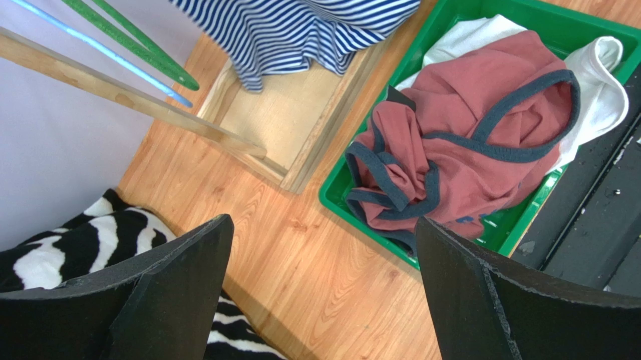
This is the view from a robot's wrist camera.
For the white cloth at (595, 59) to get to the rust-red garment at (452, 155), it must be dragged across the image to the left.
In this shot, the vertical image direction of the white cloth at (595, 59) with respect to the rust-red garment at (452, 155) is up.
